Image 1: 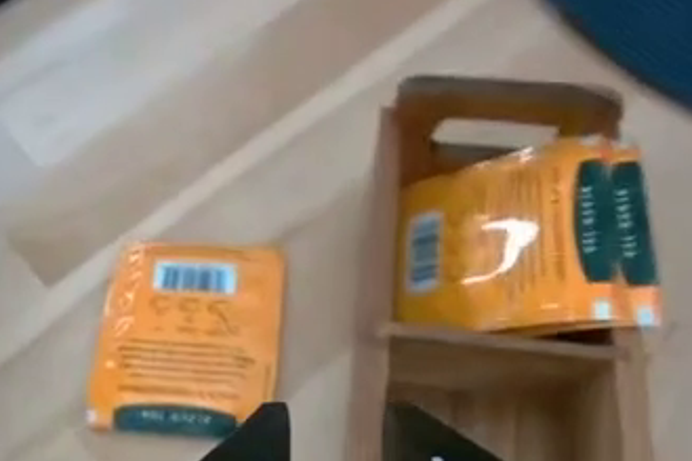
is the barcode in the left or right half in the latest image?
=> left
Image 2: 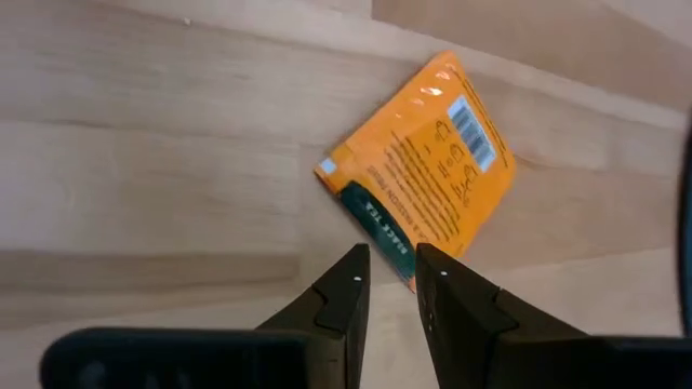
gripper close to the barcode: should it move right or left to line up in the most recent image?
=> right
